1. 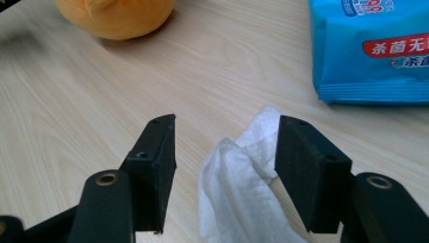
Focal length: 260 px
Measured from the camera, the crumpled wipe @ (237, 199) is 14.8 cm away.
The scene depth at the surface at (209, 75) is 23.4 cm.
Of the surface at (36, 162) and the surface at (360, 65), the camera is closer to the surface at (360, 65).
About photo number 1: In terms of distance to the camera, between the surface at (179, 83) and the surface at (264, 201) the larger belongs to the surface at (179, 83).
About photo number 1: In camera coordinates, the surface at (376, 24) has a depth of 14.1 cm.
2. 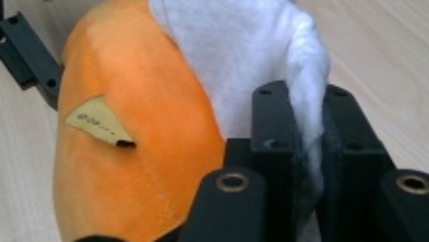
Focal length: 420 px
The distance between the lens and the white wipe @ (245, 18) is 10.9 cm.
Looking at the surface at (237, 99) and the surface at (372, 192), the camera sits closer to the surface at (372, 192).
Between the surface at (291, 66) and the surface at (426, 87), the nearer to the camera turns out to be the surface at (291, 66).
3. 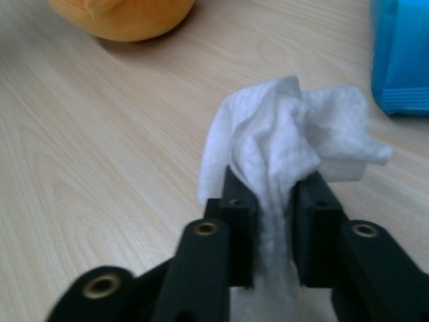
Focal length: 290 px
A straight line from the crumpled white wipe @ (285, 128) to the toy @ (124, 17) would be 20.2 cm long.
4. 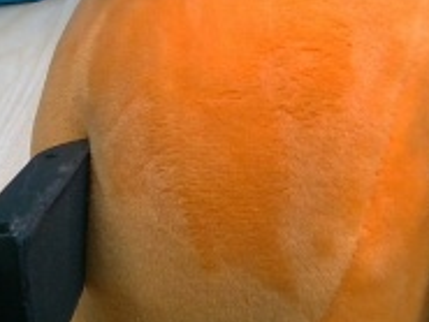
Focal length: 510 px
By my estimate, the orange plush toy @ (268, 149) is 7.2 cm from the camera.
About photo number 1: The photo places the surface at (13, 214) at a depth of 19.3 cm.
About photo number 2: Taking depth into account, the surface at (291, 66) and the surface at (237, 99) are 2.0 cm apart.
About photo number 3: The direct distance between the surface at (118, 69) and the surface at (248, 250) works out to 23.6 cm.
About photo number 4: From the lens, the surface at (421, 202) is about 7.8 cm away.
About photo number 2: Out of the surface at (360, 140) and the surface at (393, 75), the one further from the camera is the surface at (393, 75).
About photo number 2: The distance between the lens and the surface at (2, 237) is 22.0 cm.
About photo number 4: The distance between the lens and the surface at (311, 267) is 7.1 cm.
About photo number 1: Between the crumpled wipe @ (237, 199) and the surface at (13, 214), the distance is 17.7 cm.
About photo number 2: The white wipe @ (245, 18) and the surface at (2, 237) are 17.8 cm apart.
